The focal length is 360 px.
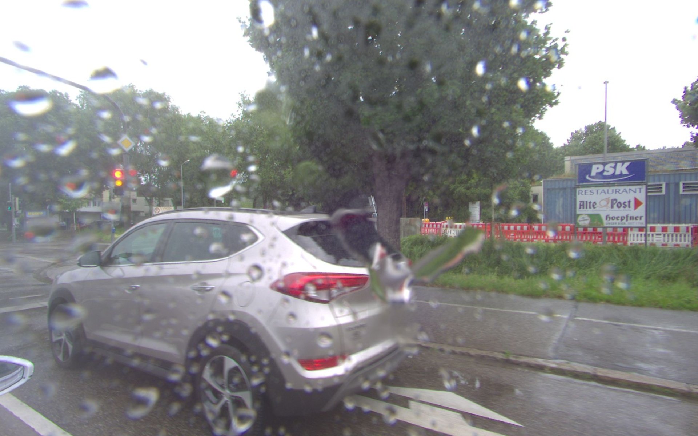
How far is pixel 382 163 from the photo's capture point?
27.9ft

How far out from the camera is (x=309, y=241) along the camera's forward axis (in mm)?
2487

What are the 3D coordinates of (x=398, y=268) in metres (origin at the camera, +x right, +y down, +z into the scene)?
(0.39, 0.33, 2.84)

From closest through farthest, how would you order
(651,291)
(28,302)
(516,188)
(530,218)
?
(651,291) → (28,302) → (530,218) → (516,188)

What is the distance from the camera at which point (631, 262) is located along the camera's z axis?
1142cm

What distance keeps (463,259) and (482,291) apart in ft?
21.5

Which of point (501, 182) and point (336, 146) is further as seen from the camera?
point (501, 182)

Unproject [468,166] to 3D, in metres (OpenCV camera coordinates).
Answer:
(2.65, -1.26, 7.99)

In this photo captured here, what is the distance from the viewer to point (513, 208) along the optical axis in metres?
30.8

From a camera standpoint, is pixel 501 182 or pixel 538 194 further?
pixel 538 194

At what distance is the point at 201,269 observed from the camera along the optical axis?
2.79 meters

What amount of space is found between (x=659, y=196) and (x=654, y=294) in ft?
76.8

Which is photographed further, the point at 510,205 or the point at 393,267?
the point at 510,205

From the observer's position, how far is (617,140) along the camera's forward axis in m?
49.1

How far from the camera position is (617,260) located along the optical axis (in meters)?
11.7

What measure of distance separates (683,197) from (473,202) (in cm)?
1407

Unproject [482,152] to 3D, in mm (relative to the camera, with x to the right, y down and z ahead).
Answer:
(2837, -1479, 7629)

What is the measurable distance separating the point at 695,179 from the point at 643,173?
15909mm

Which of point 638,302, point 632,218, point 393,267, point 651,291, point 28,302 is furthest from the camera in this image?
point 632,218

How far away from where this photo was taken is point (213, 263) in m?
2.66

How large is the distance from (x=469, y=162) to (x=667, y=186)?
24210mm

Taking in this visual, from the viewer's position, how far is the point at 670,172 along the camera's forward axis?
24377 millimetres

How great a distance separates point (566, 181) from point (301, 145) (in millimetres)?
24816
